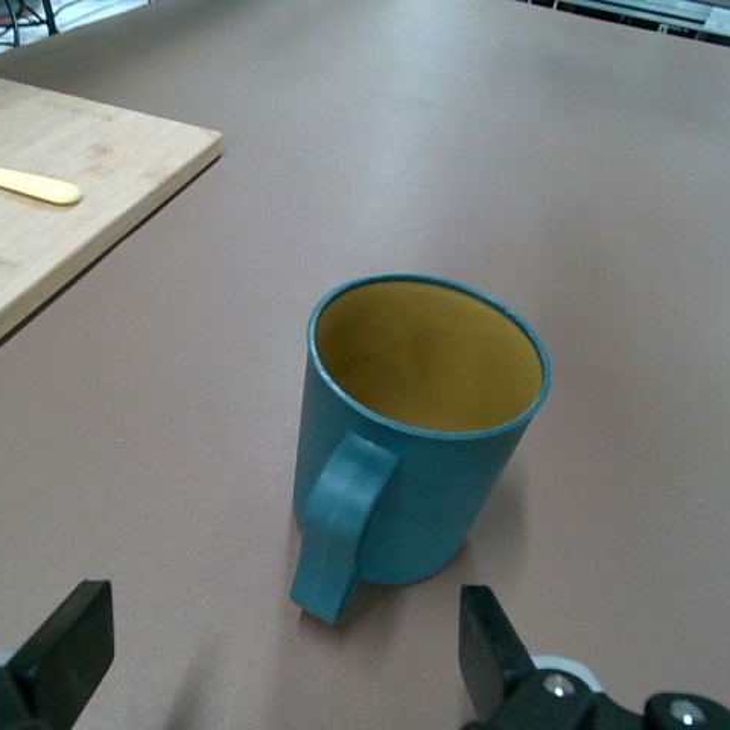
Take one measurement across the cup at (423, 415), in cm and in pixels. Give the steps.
Real size: about 11.6 cm
Edges: (409, 583), (435, 279)
Size in the image = sqrt((435 - 409)^2 + (583 - 279)^2) = 305 px
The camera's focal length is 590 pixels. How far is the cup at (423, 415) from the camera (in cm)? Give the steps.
Depth = focal length * real size / size in the image = 590 * 11.6 / 305 = 22.4 cm
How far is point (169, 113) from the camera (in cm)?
54.8
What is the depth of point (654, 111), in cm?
75.5
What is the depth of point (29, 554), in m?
0.222
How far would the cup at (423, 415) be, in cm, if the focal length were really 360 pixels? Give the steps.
Depth = focal length * real size / size in the image = 360 * 11.6 / 305 = 13.7 cm
